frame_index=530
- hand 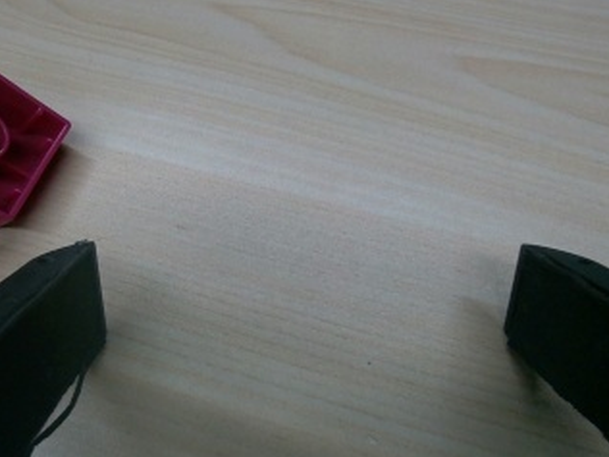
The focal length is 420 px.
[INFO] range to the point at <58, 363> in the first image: 66 mm.
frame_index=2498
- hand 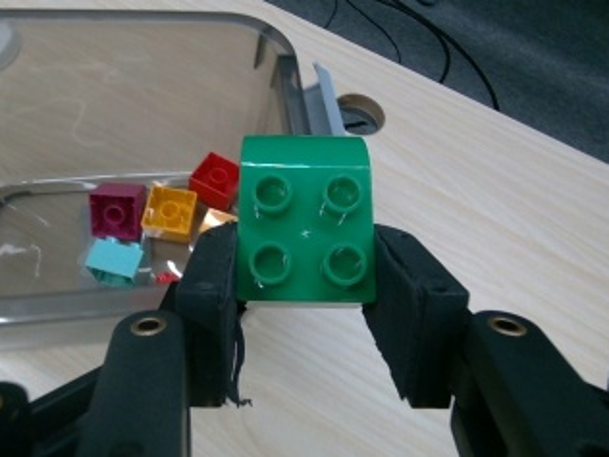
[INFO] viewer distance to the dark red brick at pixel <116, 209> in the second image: 280 mm.
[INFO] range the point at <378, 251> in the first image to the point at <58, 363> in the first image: 75 mm.
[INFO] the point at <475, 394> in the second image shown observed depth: 71 mm.
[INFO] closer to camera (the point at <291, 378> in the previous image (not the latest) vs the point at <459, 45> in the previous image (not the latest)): The point at <291, 378> in the previous image (not the latest).
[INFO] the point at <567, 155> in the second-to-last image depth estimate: 128 mm.
